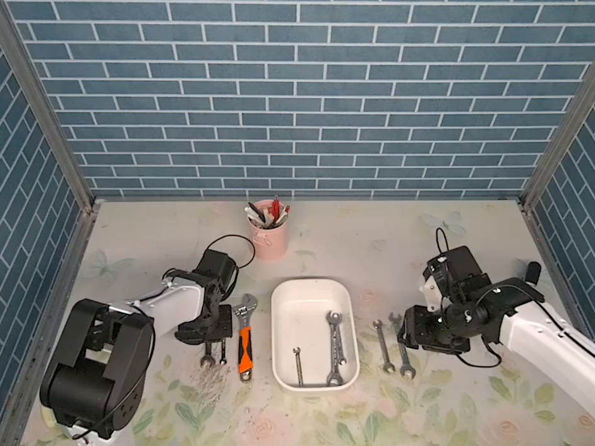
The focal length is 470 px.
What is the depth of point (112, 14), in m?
0.895
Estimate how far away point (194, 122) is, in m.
1.089
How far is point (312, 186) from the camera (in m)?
1.242
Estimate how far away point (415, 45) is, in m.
0.942
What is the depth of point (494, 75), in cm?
99.8
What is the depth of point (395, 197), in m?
1.275
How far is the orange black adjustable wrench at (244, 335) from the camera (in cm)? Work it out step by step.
Opposite edges: (241, 377), (246, 293)
Real size ~ 18.6 cm
Apparent size = sqrt((246 - 241)**2 + (377 - 293)**2) = 84 px
Depth = focal length * real size / apparent size = 470 * 18.6 / 84 = 104.1 cm
